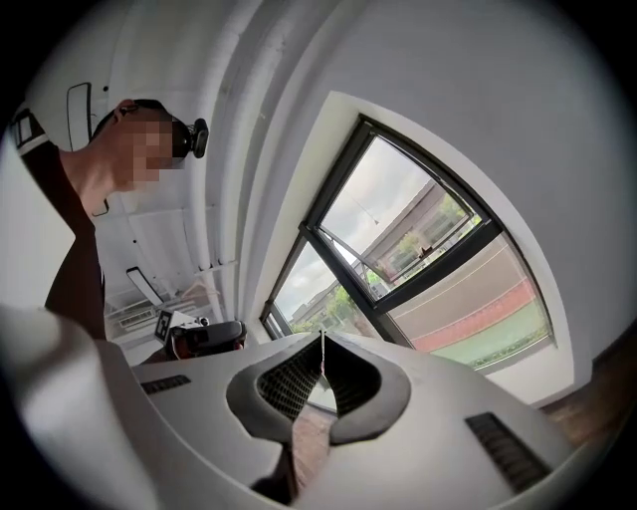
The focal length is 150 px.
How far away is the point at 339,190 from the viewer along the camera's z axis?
97.2cm

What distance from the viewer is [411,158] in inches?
28.41

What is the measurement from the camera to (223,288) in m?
1.68

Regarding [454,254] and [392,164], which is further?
[392,164]

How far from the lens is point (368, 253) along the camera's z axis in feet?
3.91

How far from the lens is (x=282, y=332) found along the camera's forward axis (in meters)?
2.42

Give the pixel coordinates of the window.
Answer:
[418, 250]

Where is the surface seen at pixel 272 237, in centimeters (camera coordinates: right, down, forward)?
(-36.5, -16.1, 114.4)

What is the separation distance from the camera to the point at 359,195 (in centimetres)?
100.8

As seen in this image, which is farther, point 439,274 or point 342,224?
point 342,224

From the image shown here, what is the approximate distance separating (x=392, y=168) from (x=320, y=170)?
46.0 cm

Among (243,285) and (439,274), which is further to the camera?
(243,285)

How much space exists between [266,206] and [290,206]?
0.21m

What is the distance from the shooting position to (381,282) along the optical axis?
117.5 cm

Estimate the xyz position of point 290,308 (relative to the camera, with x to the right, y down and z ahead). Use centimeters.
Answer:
(-40.7, 71.1, 206.0)

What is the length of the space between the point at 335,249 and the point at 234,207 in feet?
2.66

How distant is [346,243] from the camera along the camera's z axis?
4.027 feet

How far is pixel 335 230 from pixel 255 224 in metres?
0.70
